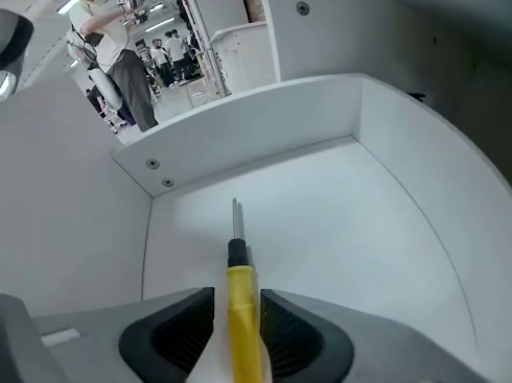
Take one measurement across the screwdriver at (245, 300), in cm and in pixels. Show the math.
Physical span ~ 1.9 cm
Edge pixels: (227, 302), (256, 300)
Apparent span = sqrt((256 - 227)**2 + (302 - 300)**2) = 29 px
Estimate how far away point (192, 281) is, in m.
0.136
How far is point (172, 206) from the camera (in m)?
0.180
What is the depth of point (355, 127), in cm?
14.9
